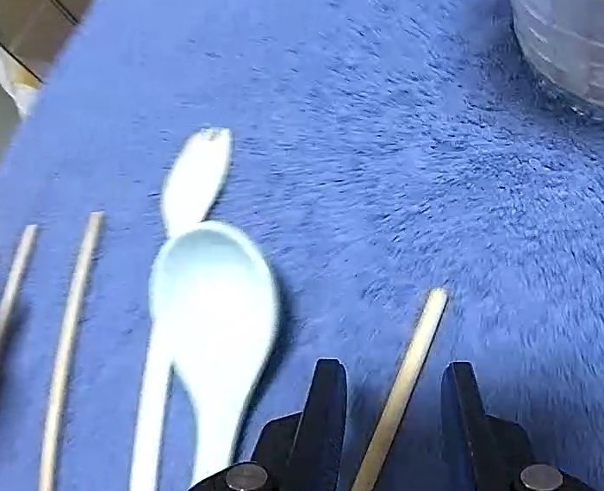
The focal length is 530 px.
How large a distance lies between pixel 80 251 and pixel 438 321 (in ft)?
0.523

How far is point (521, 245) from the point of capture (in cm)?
14.2

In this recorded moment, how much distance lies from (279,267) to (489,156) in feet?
0.251

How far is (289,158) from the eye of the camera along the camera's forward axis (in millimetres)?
190

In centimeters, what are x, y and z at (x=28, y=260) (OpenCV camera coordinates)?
(-13.8, 0.8, 24.1)

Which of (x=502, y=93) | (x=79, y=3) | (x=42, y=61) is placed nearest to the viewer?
(x=502, y=93)

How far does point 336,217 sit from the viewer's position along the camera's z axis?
0.565 feet

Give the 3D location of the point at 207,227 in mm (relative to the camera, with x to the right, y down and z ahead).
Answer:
(-28, -5, 157)

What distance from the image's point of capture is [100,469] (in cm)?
17.7

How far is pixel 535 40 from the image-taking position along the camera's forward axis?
0.462 ft

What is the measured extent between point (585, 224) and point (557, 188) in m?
0.014

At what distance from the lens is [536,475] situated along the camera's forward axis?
0.234 feet

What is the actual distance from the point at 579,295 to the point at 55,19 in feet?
2.032

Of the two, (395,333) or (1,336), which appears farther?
(1,336)

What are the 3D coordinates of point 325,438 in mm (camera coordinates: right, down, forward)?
(3, 35, 93)

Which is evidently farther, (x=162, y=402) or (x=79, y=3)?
(x=79, y=3)

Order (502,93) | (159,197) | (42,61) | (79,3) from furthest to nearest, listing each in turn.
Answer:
(42,61)
(79,3)
(159,197)
(502,93)

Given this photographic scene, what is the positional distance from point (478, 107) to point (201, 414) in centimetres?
13.3

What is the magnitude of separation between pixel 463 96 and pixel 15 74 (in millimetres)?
855

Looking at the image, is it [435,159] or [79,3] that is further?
[79,3]

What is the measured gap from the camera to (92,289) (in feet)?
0.691

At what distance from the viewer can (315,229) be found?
0.571ft

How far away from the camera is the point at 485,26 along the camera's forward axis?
0.580ft
